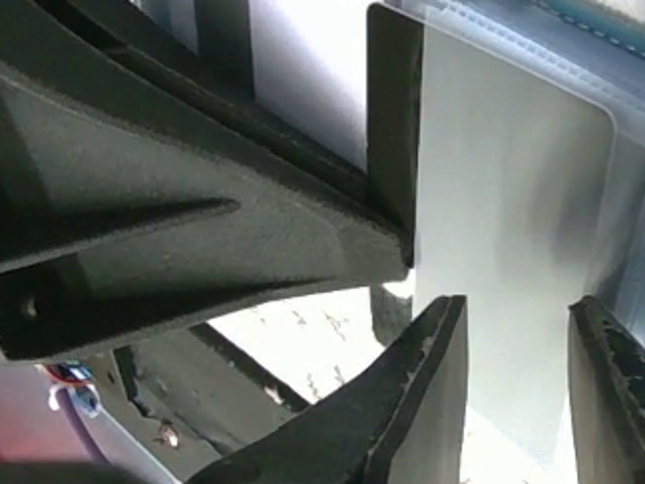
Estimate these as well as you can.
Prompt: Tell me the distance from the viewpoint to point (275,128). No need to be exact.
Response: It's about 17 centimeters away.

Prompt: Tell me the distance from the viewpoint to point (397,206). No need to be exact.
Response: It's about 17 centimeters away.

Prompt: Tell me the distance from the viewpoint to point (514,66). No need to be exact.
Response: It's about 13 centimeters away.

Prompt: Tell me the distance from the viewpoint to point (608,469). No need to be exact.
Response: It's about 8 centimeters away.

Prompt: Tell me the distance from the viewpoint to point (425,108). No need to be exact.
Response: It's about 15 centimeters away.

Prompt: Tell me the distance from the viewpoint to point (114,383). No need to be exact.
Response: It's about 42 centimeters away.

